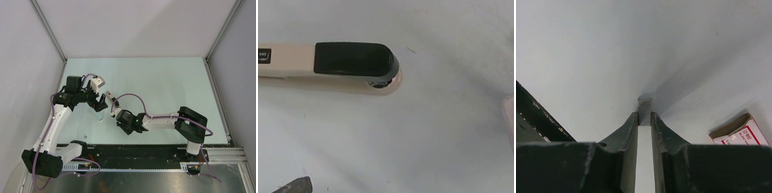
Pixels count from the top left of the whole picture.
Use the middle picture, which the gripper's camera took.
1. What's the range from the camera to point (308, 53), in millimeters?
Close to 304 mm.
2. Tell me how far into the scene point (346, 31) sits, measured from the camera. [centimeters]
35.6 cm or so.
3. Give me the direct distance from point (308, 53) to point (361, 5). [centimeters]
Estimated: 8.6 cm.
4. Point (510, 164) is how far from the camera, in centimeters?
The camera is 33.9 cm from point (510, 164).
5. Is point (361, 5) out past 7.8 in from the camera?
Yes
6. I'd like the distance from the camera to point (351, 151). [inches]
Its depth is about 13.3 in.
